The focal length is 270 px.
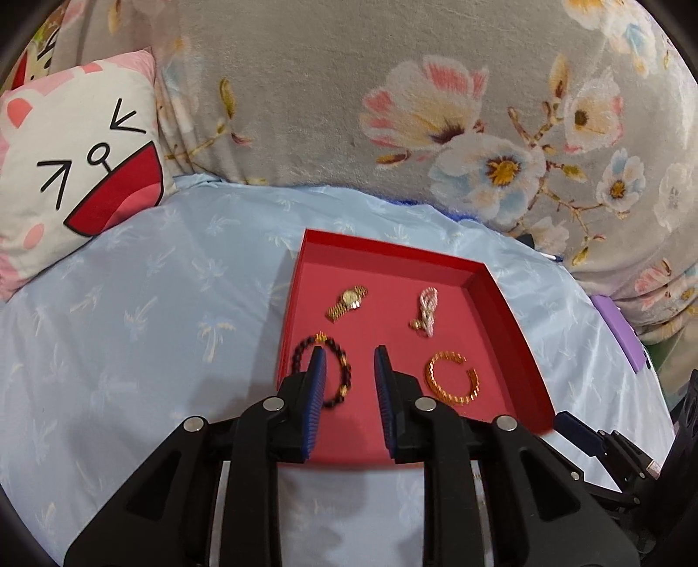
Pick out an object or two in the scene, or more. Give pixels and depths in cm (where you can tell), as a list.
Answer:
- cat pillow (74, 166)
- floral blanket (327, 109): 34.3 cm

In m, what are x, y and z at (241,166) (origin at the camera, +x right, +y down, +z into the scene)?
(-0.192, -0.207, 0.417)

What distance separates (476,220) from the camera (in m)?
0.478

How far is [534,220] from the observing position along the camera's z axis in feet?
1.499

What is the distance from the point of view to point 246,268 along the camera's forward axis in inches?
11.33

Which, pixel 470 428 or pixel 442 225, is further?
pixel 442 225

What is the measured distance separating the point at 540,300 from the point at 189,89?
68.9cm

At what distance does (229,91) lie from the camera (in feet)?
1.015

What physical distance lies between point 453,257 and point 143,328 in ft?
1.187

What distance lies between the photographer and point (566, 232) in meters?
0.445

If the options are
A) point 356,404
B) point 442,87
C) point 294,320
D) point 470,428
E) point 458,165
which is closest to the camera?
point 470,428

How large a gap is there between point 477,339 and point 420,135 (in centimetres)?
31.0

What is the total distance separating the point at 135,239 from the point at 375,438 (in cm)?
36.9

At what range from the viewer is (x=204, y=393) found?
179 mm

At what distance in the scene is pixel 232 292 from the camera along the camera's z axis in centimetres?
26.1

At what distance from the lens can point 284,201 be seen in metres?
0.396

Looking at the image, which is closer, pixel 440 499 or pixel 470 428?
pixel 440 499

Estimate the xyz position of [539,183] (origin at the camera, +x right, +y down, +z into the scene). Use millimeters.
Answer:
(356, -187, 385)
